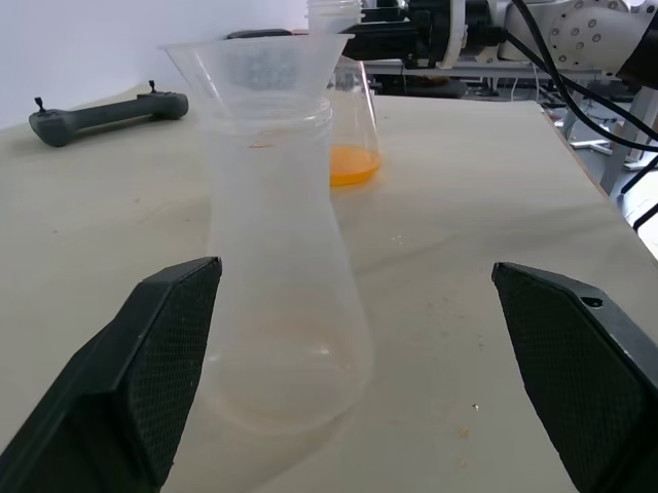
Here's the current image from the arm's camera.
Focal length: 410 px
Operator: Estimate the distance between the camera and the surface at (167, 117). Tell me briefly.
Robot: 26.1 in, roughly.
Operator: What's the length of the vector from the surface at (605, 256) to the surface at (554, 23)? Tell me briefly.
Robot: Straight line: 7.2 in.
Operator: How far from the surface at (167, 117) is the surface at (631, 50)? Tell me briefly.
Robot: I'd say 24.2 in.
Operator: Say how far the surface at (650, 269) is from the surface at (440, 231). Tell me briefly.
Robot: Somewhere around 5.7 in.
